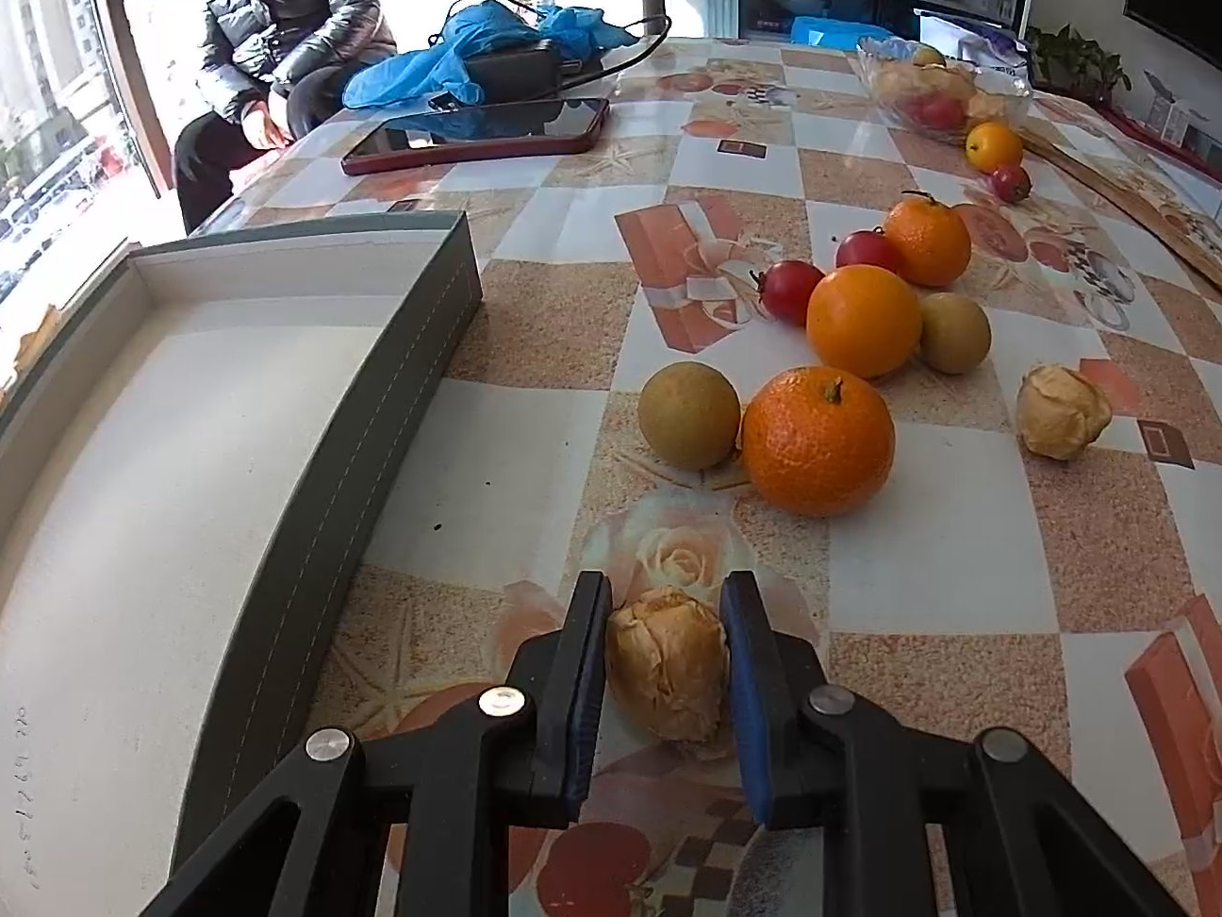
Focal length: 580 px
Judging by the image, how wide do you think the brown round fruit at (x=688, y=414) is? In centimetres, please. Leave out the unit.
2.6
Between the wrinkled tan fruit at (x=668, y=675) and the brown round fruit at (x=688, y=414), what's closest to the camera?
wrinkled tan fruit
Tell me the distance from the camera to the mandarin. In centimetres, please. Leave out the unit.
12.3
I'd like the distance from the camera to the gray box. In centimetres, please. Leave out the unit.
14.1
